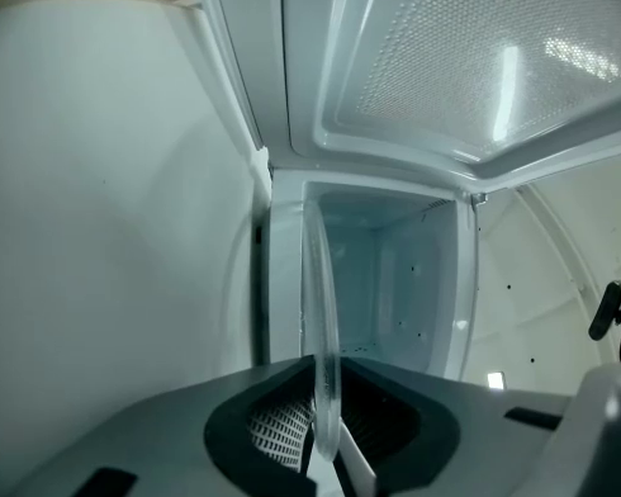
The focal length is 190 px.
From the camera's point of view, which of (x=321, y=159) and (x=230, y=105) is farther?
(x=321, y=159)

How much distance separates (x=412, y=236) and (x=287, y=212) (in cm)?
22.1

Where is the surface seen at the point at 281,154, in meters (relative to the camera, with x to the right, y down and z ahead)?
(-0.022, -0.072, 0.139)

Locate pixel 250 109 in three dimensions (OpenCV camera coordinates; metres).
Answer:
(-0.034, -0.076, 0.091)

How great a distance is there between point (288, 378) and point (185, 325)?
2.07 inches

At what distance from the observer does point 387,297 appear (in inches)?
15.10

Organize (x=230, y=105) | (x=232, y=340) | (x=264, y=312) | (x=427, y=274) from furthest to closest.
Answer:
1. (x=427, y=274)
2. (x=264, y=312)
3. (x=232, y=340)
4. (x=230, y=105)

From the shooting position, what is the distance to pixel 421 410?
0.150ft

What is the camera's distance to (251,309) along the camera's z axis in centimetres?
17.1

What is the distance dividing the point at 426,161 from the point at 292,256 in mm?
136

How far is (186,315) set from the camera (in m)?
0.076

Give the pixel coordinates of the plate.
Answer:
[318, 317]

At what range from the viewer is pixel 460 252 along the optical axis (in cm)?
17.6

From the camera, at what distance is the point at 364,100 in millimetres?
91

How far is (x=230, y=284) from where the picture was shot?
12.6 cm

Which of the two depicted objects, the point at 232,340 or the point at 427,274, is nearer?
the point at 232,340

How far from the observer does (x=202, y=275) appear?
91 millimetres

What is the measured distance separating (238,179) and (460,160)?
7.10 inches
